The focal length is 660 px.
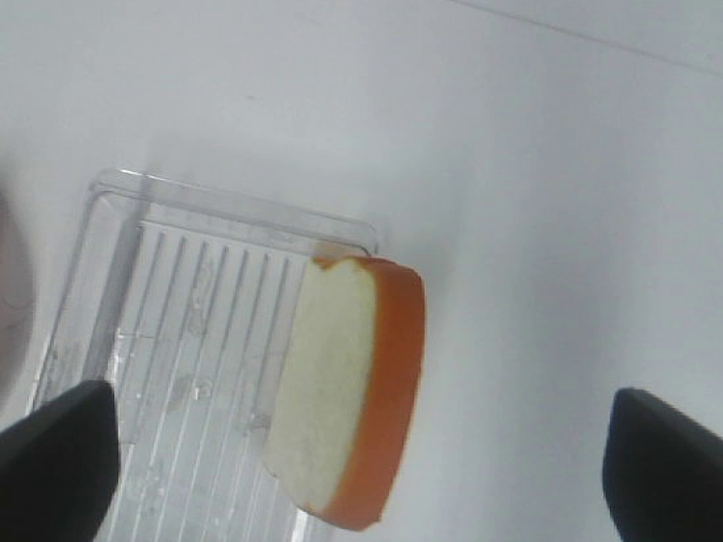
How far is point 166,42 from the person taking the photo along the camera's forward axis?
0.345 meters

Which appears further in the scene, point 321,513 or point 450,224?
point 450,224

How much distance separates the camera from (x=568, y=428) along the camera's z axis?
0.372 meters

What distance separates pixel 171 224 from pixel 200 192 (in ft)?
0.072

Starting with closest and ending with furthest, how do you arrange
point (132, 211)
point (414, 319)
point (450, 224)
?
point (414, 319)
point (132, 211)
point (450, 224)

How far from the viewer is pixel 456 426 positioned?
0.361 metres

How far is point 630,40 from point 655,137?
0.059 m

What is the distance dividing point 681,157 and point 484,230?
0.131 m

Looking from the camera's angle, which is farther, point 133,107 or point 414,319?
point 133,107

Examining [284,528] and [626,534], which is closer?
[626,534]

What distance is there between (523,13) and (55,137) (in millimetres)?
264

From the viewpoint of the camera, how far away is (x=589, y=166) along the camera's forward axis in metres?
0.382

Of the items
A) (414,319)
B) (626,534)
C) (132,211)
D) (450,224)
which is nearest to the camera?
(626,534)

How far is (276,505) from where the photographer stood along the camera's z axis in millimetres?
344

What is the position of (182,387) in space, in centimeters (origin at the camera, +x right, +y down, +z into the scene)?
(-9.2, 5.9, 33.9)

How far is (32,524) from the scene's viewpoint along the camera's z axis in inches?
3.62

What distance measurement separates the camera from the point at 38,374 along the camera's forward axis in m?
0.328

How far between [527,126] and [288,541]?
0.261 metres

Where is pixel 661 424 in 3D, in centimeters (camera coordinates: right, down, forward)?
(4.8, 2.4, 10.5)

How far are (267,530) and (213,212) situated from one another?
16.7cm

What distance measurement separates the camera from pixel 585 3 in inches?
15.16

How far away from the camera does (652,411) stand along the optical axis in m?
0.107

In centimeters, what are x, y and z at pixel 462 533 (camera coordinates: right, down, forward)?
(5.4, 14.2, 35.9)
